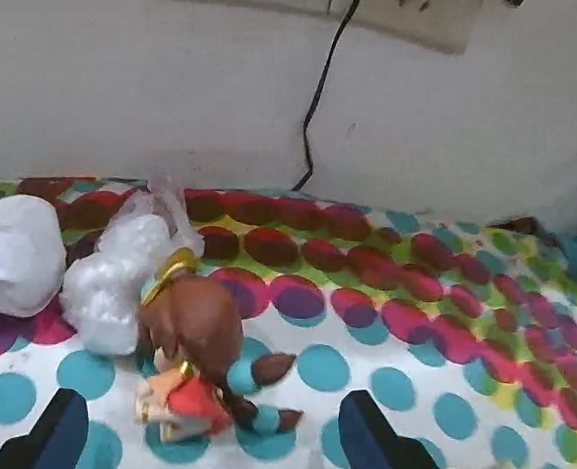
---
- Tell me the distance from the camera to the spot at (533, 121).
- Approximately 26.3 cm.
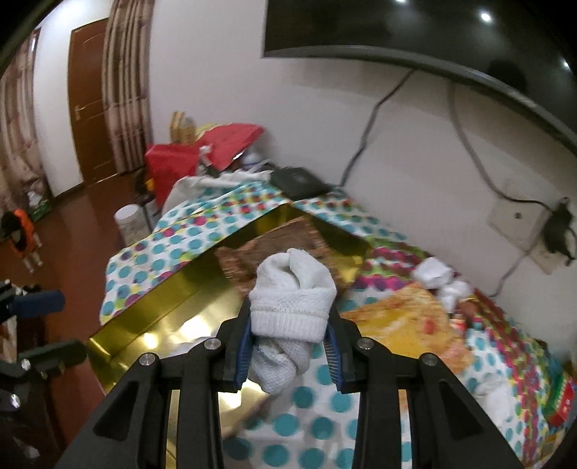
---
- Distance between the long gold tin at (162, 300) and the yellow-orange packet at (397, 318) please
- Approximately 25.3 cm.
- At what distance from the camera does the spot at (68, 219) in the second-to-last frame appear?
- Approximately 21.6 cm.
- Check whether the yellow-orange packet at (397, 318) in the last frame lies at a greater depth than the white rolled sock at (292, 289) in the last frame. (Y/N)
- Y.
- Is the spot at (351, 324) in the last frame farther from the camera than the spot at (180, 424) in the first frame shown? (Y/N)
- N.
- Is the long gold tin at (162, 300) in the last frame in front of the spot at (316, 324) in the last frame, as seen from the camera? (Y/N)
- N.
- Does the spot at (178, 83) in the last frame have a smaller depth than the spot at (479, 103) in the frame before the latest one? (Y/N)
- N.
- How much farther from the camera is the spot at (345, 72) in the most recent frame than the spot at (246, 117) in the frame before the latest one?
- 9.6 cm.
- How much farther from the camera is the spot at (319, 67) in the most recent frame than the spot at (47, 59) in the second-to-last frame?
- 17.8 cm.
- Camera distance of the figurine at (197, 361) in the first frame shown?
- Approximately 14.1 cm.
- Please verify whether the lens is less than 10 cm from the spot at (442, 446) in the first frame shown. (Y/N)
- N.
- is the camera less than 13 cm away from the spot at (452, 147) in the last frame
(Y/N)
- N.
